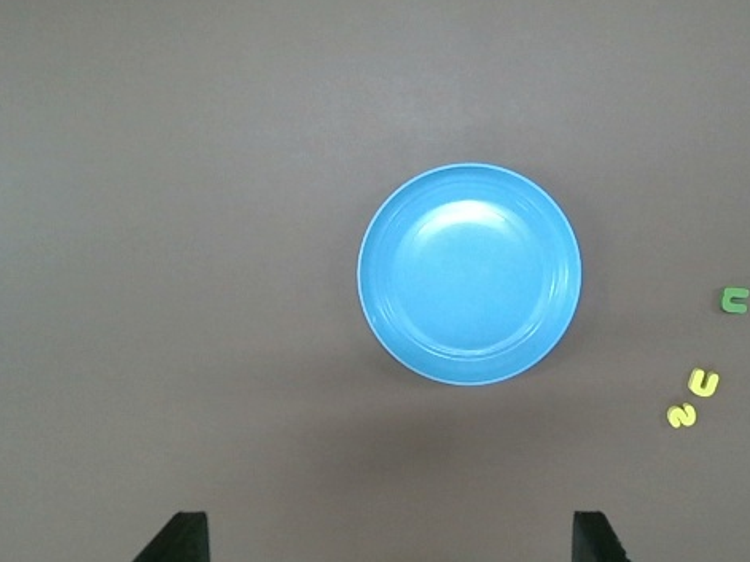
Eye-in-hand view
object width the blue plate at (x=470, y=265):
7.7 inches
